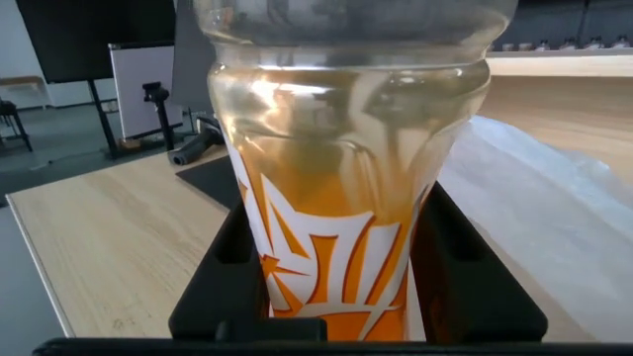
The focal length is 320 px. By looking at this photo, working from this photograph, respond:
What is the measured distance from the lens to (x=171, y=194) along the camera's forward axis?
1.629 ft

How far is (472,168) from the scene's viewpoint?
0.20 m

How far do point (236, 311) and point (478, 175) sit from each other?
17.5cm

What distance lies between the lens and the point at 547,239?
0.575 feet

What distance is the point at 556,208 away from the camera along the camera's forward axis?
0.565ft

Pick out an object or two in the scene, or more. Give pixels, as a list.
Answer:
- bottle (341, 246)

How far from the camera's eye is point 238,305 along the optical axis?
0.07 meters

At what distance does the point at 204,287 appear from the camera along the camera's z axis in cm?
7.6

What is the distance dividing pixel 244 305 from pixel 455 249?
56mm

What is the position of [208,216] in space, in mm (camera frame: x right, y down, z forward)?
(-141, 48, 432)

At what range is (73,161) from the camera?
3344mm

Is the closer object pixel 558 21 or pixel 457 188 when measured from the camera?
pixel 457 188

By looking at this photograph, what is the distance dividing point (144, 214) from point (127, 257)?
0.10 metres

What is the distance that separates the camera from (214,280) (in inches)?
3.05

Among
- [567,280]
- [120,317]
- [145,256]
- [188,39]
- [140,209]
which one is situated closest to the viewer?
[567,280]

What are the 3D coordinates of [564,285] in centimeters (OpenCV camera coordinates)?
(13.3, 5.6, 17.3)

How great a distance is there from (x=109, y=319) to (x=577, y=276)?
13.37 inches

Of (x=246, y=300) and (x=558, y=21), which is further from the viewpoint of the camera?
(x=558, y=21)
